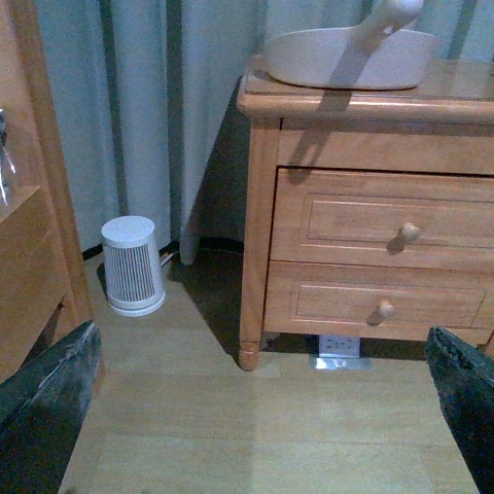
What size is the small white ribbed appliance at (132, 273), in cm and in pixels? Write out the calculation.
Actual span ≈ 21.6 cm
Edge pixels: (123, 216), (139, 315)
Span in the image = √((139 − 123)² + (315 − 216)²) = 100 px
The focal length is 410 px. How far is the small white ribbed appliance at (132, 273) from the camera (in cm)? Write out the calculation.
Distance from the camera = focal length × actual span ÷ span in the image = 410 × 21.6 ÷ 100 = 88.6 cm
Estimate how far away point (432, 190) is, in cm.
54.3
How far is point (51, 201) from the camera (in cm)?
52.2
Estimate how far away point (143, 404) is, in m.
0.70
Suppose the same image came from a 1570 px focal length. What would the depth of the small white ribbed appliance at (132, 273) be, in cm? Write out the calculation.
Distance from the camera = focal length × actual span ÷ span in the image = 1570 × 21.6 ÷ 100 = 339.1 cm
